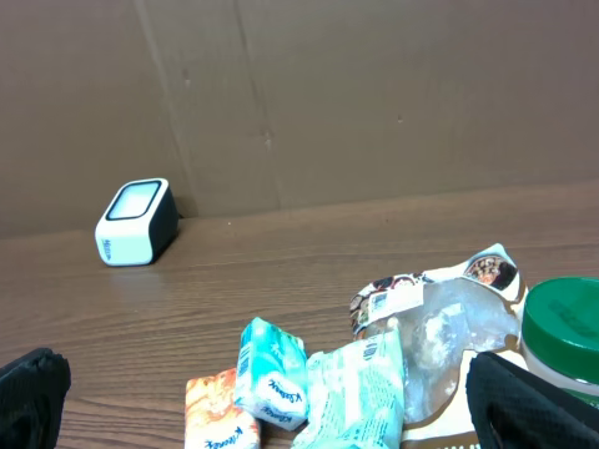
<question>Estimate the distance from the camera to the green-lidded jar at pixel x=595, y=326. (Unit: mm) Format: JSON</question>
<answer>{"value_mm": 216}</answer>
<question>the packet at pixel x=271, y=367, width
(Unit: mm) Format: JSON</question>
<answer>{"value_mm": 52}</answer>
